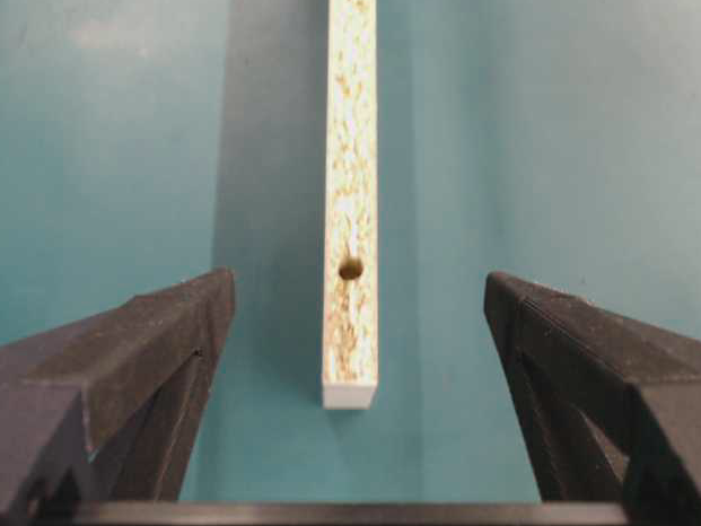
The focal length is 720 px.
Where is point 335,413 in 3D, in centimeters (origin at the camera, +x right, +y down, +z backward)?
(-0.5, 5.1, -24.1)

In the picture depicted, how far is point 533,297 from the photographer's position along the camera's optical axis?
0.13 meters

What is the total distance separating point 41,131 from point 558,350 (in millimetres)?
228

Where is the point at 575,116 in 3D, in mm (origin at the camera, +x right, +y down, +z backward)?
(87, -57, -279)

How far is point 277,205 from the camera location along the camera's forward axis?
264 mm

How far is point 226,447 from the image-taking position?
23.7 cm

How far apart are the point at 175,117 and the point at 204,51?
3.1 cm

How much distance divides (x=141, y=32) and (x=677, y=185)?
21.7cm

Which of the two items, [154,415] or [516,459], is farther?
[516,459]

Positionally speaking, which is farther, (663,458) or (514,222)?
(514,222)

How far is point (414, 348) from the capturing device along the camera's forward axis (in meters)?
0.25

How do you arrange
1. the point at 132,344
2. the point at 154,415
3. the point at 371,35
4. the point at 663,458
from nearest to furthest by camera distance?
the point at 663,458 → the point at 132,344 → the point at 154,415 → the point at 371,35

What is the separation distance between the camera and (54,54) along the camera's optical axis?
28.1 centimetres

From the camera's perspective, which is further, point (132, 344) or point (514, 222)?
point (514, 222)

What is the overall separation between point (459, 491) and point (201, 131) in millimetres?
160

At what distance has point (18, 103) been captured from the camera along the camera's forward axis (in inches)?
10.78

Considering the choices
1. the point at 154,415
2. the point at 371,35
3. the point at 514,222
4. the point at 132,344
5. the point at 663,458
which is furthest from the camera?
the point at 514,222

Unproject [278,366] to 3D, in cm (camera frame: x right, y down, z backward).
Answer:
(-2.5, 3.5, -24.6)

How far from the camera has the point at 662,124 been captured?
0.28 m

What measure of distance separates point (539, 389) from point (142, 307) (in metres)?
0.07

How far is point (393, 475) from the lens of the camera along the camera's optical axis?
236 mm

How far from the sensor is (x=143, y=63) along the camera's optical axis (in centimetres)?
28.1

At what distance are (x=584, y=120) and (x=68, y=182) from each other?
0.20 m
